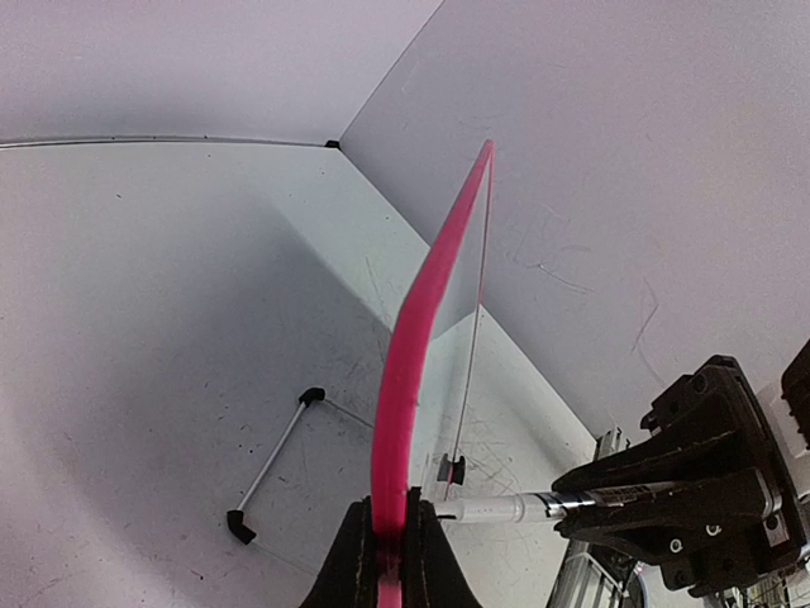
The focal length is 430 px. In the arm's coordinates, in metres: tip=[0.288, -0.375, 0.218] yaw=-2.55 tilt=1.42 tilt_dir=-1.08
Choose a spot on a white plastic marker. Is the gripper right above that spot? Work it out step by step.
White plastic marker: pixel (533, 506)
Spot straight below the gripper: below the image
Error right in the image ≈ 0.051 m
Error up in the image ≈ 0.014 m
Image right, in the arm's axes = (cos(yaw), sin(yaw)) = (cos(-2.55), sin(-2.55)) = (-0.830, -0.558)
Image up, in the arm's axes = (-sin(yaw), cos(yaw)) = (0.558, -0.830)
Move = error right * image right + error up * image up = 0.051 * (-0.830, -0.558) + 0.014 * (0.558, -0.830) = (-0.035, -0.040) m
Target = tip + move = (0.288, -0.375) + (-0.035, -0.040) = (0.253, -0.415) m
Length of the move = sqrt((-0.035)^2 + (-0.040)^2) = 0.053 m
Lined up (within 0.02 m)? 0.053 >= 0.02, so no
